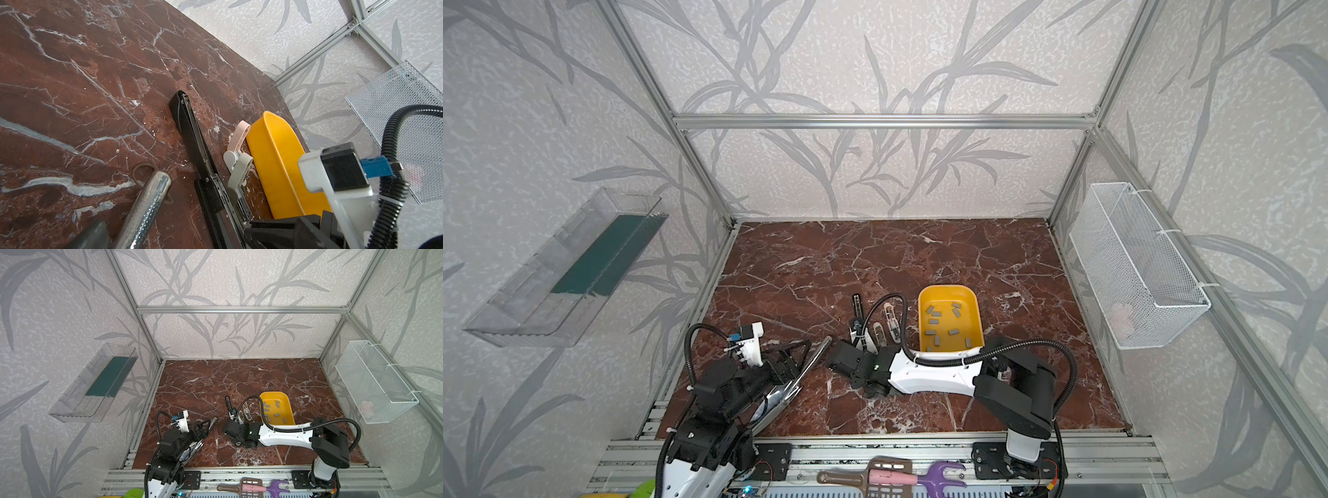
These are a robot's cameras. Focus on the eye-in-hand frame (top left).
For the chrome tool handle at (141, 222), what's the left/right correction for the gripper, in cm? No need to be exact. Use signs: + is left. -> 5
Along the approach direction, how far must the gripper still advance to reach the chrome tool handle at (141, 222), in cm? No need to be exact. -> 6
